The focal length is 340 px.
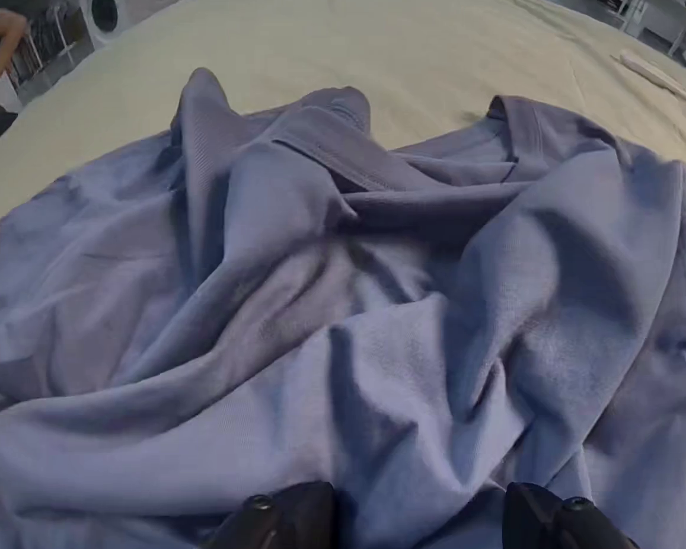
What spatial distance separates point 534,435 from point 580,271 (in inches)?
2.27

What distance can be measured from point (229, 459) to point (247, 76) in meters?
0.264

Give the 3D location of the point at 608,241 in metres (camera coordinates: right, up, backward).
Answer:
(0.086, 0.015, -0.088)

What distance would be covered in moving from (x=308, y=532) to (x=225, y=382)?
0.189 ft

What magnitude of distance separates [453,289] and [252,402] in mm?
81

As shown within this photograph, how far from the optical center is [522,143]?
0.526ft

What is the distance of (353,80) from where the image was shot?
218 millimetres

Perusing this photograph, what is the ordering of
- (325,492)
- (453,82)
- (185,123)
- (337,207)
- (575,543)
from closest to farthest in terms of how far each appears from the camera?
1. (575,543)
2. (325,492)
3. (337,207)
4. (185,123)
5. (453,82)

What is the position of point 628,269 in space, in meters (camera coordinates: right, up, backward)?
(0.093, 0.006, -0.084)

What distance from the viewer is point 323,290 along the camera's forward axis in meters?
0.127

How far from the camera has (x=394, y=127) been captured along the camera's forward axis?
0.181m

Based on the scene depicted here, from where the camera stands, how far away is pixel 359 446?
0.299 ft

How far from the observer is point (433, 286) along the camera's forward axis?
12.4 centimetres

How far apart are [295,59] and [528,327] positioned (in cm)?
27.2

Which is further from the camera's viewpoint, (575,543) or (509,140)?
(509,140)

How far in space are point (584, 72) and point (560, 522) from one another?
390mm

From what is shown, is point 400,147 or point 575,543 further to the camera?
point 400,147

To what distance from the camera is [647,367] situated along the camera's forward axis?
92mm

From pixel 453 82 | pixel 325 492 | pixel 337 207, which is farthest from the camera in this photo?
pixel 453 82

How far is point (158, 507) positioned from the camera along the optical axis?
84 millimetres

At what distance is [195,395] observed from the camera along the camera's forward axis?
10.8 cm

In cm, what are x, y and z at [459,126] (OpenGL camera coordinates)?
(6.3, 9.0, -18.0)

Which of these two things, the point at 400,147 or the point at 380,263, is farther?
the point at 400,147
